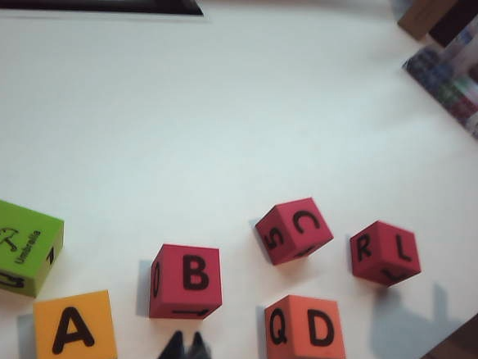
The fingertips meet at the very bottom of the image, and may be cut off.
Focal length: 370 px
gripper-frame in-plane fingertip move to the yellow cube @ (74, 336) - left: 9.3 cm, down: 12.7 cm
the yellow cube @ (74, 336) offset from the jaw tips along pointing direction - 11.2 cm
